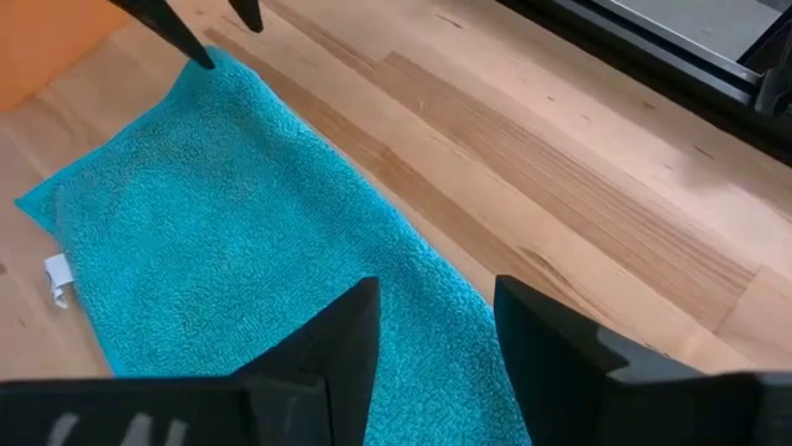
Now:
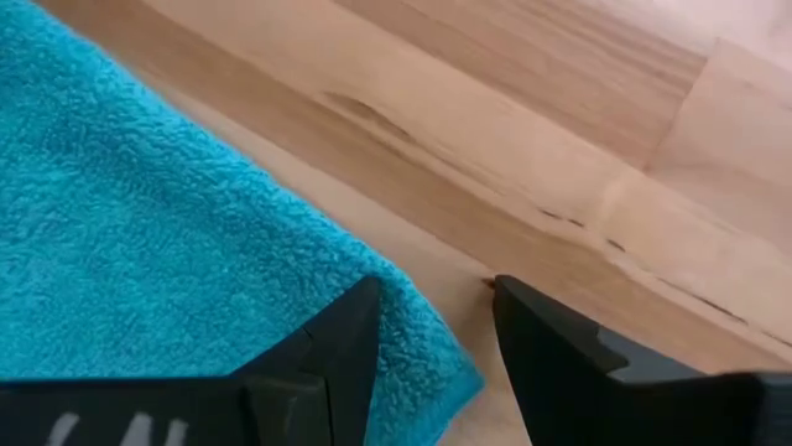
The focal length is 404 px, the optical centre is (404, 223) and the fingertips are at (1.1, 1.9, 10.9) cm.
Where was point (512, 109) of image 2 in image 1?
[631, 279]
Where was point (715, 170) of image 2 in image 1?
[761, 342]
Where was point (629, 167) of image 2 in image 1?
[704, 329]
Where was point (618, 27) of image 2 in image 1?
[698, 245]
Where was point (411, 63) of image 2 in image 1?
[572, 241]
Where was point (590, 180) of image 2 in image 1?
[678, 331]
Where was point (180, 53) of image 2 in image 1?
[441, 210]
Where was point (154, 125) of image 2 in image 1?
[426, 255]
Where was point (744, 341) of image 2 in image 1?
out of view
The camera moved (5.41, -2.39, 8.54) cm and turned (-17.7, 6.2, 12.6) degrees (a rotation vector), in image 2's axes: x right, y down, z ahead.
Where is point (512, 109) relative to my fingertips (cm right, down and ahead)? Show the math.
In image 1: (631, 279)
Lens distortion: small
With the camera's turn undone = (631, 279) rotated by (17.7, -6.2, -12.6) degrees = (574, 109)
Parallax in x = 574 - 512 = 62 px
Pixels from centre = 574 - 404 = 170 px
Depth = (focal length * move right - pixels from centre * move ahead) / parallax = (404 * 5.41 - 170 * 8.54) / 62 = (2185.64 - 1451.8) / 62 = 733.84 / 62 = 11.8 cm
Right of the camera = (x - centre x) * depth / focal length = (512 - 404) * 11.8 / 404 = 3.2 cm
Down from the camera = (y - centre y) * depth / focal length = (109 - 223) * 11.8 / 404 = -3.3 cm
Offset = (right, down, depth) - fingertips = (3.2, -3.3, 11.8) - (1.1, 1.9, 10.9) = (2.1, -5.2, 0.9) cm
Between the fingers? no
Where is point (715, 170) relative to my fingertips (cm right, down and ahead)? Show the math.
In image 1: (761, 342)
Lens distortion: small
With the camera's turn undone = (761, 342) rotated by (17.7, -6.2, -12.6) degrees = (689, 143)
Parallax in y = 143 - 170 = -27 px
Pixels from centre = 143 - 223 = -80 px
Depth = (focal length * move down - pixels from centre * move ahead) / parallax = (404 * (-2.39) - (-80) * 8.54) / (-27) = (-965.56 - (-683.2)) / (-27) = -282.36 / (-27) = 10.5 cm
Right of the camera = (x - centre x) * depth / focal length = (715 - 404) * 10.5 / 404 = 8.1 cm
Down from the camera = (y - centre y) * depth / focal length = (170 - 223) * 10.5 / 404 = -1.4 cm
Offset = (right, down, depth) - fingertips = (8.1, -1.4, 10.5) - (1.1, 1.9, 10.9) = (7.0, -3.3, -0.4) cm
Between the fingers? no
